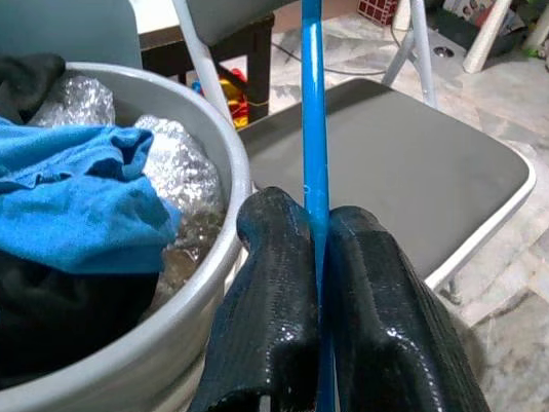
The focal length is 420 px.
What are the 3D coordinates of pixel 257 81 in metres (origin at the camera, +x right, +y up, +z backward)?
(-0.041, 0.287, -0.965)

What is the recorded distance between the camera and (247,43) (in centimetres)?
87.3

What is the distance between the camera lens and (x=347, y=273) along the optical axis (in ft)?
0.233

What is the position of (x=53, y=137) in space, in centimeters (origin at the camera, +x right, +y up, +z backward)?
(-14.8, 4.6, -28.0)

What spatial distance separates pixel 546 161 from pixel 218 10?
1.227 meters

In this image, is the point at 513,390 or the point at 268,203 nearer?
the point at 268,203

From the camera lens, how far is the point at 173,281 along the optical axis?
31.2 cm

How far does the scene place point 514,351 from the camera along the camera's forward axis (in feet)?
2.856

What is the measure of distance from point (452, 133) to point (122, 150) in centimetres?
57.5

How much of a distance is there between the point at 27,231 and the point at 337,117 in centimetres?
57.0

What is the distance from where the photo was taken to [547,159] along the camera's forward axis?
1295 mm

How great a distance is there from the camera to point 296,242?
0.245ft

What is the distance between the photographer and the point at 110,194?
0.769ft

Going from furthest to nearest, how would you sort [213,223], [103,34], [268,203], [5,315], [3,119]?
[103,34]
[213,223]
[3,119]
[5,315]
[268,203]

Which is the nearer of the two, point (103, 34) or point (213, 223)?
point (213, 223)

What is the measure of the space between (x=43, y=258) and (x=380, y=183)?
18.76 inches

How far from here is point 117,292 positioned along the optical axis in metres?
0.254

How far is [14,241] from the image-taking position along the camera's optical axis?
0.223 metres

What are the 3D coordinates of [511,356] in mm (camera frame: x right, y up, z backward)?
(502, -318, -863)

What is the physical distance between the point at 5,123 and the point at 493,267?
1.051 m

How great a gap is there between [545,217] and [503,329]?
1.356 ft

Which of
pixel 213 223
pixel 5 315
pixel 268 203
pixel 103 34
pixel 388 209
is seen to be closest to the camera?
pixel 268 203

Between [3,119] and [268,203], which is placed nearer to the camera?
[268,203]
